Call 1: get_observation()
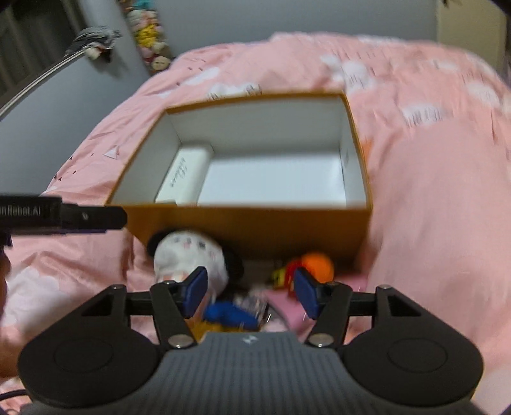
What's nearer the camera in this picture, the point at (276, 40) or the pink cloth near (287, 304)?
The pink cloth near (287, 304), I think.
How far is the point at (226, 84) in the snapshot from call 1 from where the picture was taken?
The camera is 53.1 cm from the point at (226, 84) in the snapshot from call 1.
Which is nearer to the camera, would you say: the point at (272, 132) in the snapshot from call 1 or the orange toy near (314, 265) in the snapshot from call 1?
The orange toy near (314, 265) in the snapshot from call 1 is the nearer one.
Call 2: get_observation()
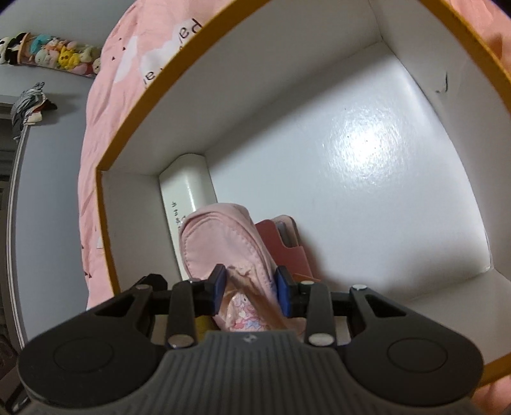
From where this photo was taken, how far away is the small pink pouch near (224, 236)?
I'd estimate 13.8 cm.
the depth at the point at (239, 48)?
Roughly 13.3 cm.
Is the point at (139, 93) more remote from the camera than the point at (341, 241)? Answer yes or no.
Yes
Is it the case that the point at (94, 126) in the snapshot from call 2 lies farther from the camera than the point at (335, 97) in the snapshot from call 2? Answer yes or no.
Yes
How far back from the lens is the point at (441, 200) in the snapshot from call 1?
It's about 15.3 cm away.
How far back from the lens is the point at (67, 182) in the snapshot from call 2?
It's 116.9 cm away.
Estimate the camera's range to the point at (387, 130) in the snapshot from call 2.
15.6 cm, roughly.
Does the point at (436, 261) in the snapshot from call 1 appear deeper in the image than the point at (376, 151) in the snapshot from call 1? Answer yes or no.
No
